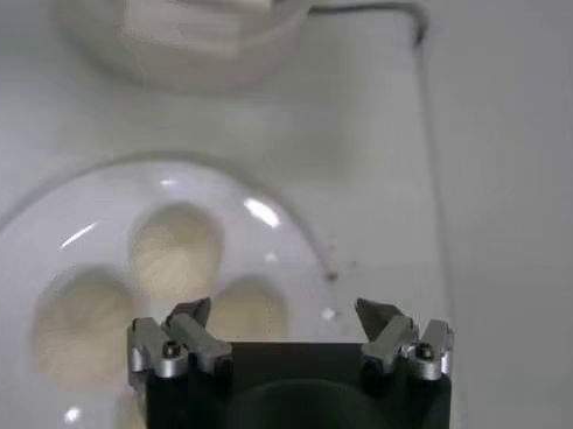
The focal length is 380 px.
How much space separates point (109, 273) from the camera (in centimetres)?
31.8

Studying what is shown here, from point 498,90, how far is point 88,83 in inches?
18.16

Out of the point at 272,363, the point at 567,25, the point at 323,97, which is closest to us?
the point at 272,363

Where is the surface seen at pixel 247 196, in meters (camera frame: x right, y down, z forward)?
(-0.036, -0.017, 0.355)

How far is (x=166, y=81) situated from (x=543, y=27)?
0.48 meters

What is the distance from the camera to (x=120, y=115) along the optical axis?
35.1cm

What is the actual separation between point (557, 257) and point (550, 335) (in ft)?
0.29

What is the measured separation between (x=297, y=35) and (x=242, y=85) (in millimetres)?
79

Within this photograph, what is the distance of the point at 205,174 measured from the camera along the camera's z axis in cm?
34.1

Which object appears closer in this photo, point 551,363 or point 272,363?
point 272,363

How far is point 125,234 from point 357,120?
0.27m

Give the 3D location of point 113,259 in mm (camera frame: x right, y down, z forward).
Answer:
(-149, 39, 320)

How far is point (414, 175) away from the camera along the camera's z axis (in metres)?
0.43

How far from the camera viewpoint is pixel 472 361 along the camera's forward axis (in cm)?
41.3

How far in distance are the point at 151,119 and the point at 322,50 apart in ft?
0.67

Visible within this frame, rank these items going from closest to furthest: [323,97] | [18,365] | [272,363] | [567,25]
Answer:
[272,363] < [18,365] < [323,97] < [567,25]

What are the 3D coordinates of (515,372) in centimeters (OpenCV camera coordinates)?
(24.9, 17.3, 42.7)

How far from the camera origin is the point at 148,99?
0.36 meters

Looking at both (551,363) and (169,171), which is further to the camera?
(551,363)

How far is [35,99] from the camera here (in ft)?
1.09

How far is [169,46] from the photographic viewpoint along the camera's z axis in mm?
352

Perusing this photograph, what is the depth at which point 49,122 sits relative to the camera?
333 mm
